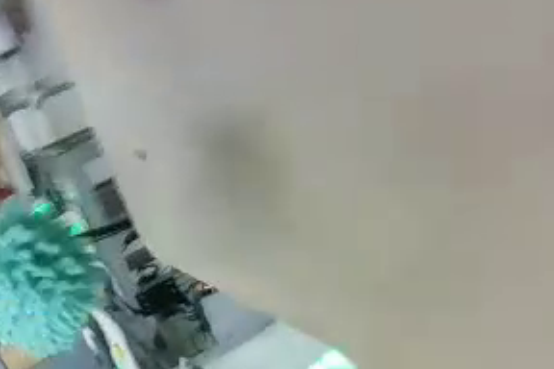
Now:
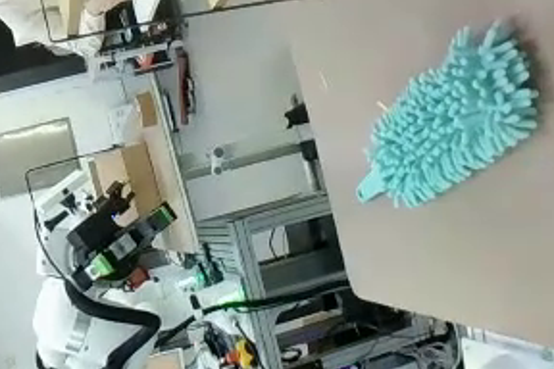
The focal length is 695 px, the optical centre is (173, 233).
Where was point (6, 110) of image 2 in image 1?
out of view
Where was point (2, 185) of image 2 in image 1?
out of view
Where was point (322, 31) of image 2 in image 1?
out of view
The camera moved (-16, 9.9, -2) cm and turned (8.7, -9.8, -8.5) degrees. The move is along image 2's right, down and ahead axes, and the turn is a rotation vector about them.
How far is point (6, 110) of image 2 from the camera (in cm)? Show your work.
Match in image 1: out of view, so can't triangulate
Depth ≈ 585.0 cm
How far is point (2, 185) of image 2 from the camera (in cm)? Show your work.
Match in image 1: out of view, so can't triangulate
Depth ≈ 584.9 cm
